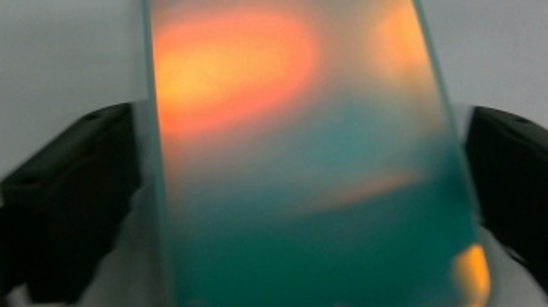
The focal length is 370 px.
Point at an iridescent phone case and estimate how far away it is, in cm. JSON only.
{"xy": [316, 223], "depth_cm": 8.5}
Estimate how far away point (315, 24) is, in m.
0.108
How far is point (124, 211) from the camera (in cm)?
8.0
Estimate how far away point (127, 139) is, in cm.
8.2
